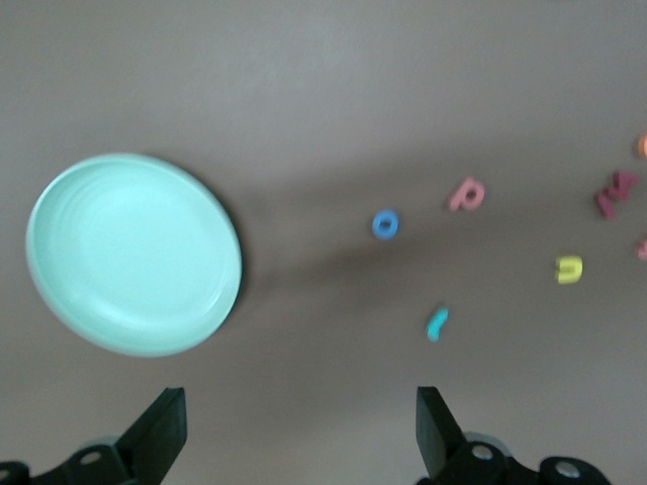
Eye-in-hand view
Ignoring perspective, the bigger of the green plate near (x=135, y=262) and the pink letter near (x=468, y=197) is the green plate.
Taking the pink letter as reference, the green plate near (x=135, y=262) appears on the left side in the photo.
